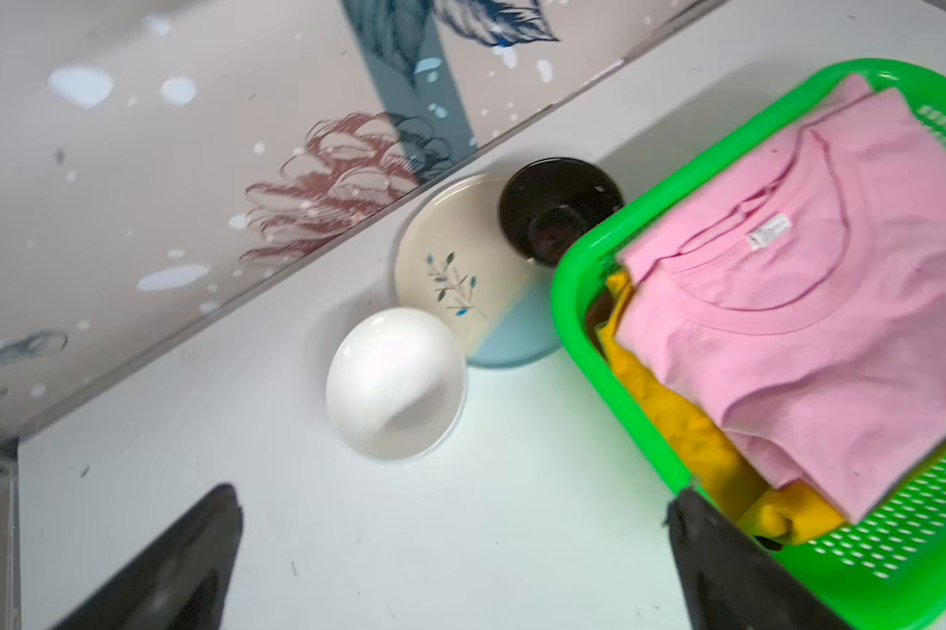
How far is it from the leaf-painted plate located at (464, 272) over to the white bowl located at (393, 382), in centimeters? Roughly 12.3 cm.
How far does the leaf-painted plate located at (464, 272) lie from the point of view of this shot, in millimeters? Roughly 450 mm.
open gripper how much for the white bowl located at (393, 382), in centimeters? Roughly 11.9 cm.
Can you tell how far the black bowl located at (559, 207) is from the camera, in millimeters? Roughly 437 mm.
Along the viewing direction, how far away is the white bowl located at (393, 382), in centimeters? Roughly 40.0 cm.
